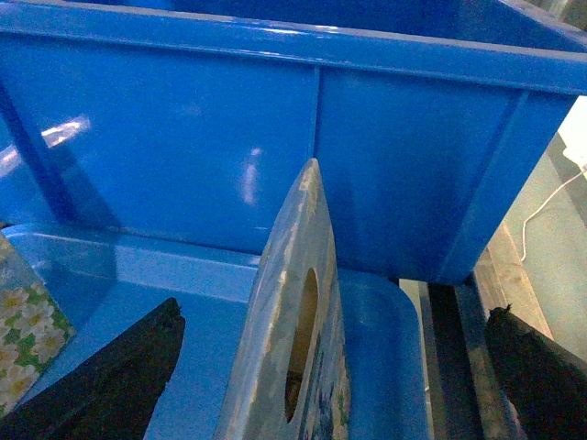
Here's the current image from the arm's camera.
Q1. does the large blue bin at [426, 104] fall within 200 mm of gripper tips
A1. Yep.

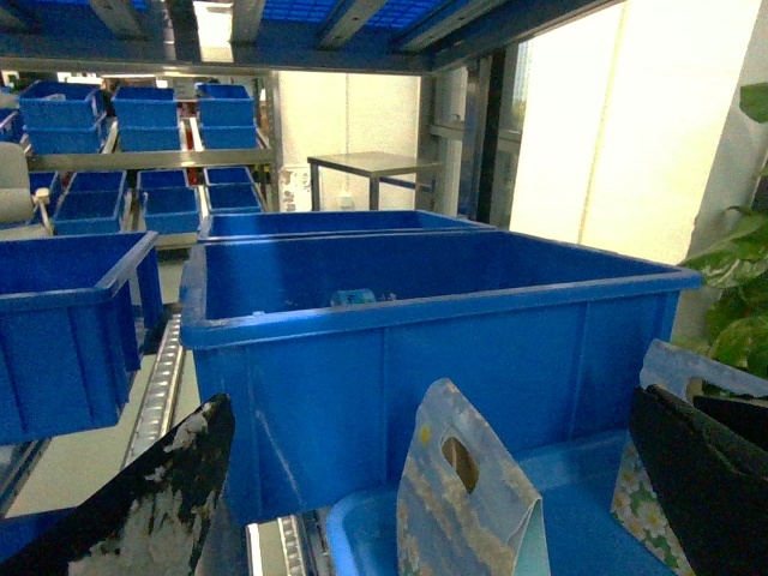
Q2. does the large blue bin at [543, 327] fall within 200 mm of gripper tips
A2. Nope.

